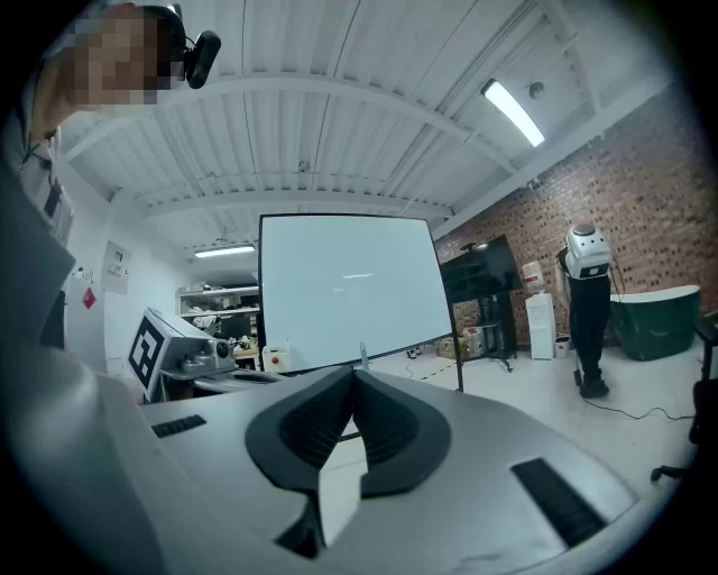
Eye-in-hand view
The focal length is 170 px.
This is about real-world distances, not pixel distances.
Please estimate how far the point at (344, 327) lies from the point at (250, 192). Reply in plain English. Going straight from the point at (344, 327) to the point at (250, 192) covers 216 cm.
Estimate the distance from the camera to the point at (429, 188). Reply in plain English. The point at (429, 188) appears at a camera distance of 235 cm.
Find the depth of the point at (250, 192). Reply in plain English. From where the picture was taken, the point at (250, 192) is about 182 cm away.
Quick one: the point at (498, 337) or the point at (406, 254), which is farther out from the camera? Reply in plain English. Between the point at (498, 337) and the point at (406, 254), the one that lies farther from the camera is the point at (498, 337).
From the camera's viewpoint, is the point at (350, 176) closer in than the point at (419, 364)? Yes
